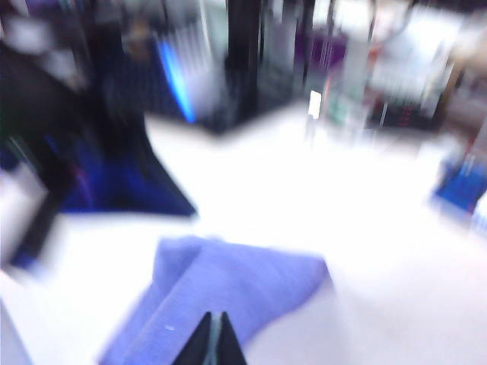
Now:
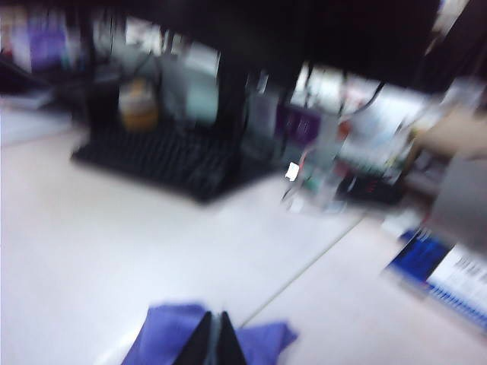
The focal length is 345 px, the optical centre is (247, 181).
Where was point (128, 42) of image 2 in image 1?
out of view
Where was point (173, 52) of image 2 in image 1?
out of view
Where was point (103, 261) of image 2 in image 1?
hidden
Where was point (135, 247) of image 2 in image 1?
hidden
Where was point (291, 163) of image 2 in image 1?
[313, 92]
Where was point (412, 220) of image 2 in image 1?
[453, 147]
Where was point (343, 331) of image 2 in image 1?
[372, 266]
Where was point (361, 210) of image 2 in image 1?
[393, 137]
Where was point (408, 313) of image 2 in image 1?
[445, 248]
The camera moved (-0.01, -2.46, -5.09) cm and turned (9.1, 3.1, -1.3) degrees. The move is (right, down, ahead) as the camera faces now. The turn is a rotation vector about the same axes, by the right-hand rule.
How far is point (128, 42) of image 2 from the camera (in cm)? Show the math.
In image 1: out of view, so can't triangulate
Depth by eye ≈ 104.2 cm
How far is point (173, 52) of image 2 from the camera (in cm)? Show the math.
In image 1: out of view, so can't triangulate
Depth by eye ≈ 102.3 cm
